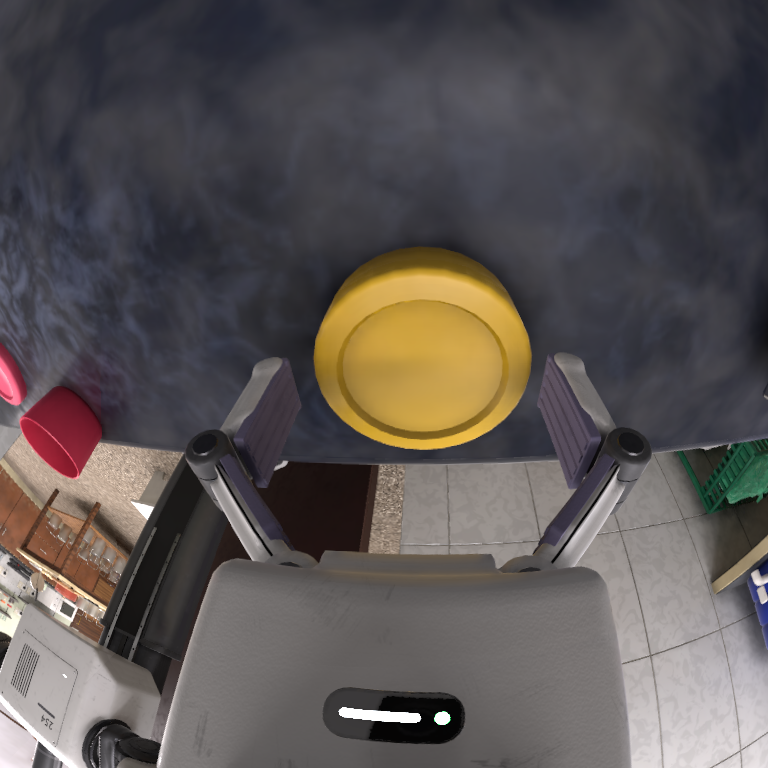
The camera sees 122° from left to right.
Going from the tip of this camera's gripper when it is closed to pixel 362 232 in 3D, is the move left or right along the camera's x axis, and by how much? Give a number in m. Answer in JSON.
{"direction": "left", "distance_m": 0.021}

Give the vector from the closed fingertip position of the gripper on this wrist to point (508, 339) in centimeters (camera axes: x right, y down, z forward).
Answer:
(3.0, -1.4, -1.6)

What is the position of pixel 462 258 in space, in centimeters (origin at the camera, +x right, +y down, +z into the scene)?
(2.9, -4.6, 12.5)

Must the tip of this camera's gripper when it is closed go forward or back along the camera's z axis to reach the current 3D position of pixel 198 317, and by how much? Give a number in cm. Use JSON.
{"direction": "forward", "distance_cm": 2.1}

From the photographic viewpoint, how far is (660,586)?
517 mm

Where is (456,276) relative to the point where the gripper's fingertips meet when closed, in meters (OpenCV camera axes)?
(0.010, -0.032, -0.026)

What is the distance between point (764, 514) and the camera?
1.780 feet

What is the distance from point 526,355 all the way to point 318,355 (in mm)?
77

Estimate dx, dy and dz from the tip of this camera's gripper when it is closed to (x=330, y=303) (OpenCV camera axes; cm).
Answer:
(-3.5, -3.2, 1.2)

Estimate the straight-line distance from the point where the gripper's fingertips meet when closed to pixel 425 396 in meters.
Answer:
0.010

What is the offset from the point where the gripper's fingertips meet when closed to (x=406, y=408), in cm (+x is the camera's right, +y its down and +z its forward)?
(-0.4, 1.2, 1.1)

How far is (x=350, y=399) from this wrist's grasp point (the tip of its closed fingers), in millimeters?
29

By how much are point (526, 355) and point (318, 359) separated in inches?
3.02

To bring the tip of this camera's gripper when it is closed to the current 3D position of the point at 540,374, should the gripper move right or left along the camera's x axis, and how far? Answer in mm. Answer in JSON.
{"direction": "right", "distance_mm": 61}

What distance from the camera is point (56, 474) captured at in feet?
6.928

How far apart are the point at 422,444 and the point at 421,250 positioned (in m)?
0.081

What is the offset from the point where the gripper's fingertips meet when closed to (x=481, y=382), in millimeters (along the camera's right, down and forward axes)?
(25, 1, -1)

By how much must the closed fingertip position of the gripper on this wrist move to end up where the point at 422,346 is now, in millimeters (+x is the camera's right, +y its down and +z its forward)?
(1, -12, -8)

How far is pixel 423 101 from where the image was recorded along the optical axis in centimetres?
9.6

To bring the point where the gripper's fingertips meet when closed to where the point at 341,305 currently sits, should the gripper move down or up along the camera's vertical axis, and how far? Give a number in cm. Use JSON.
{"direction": "up", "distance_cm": 2.5}
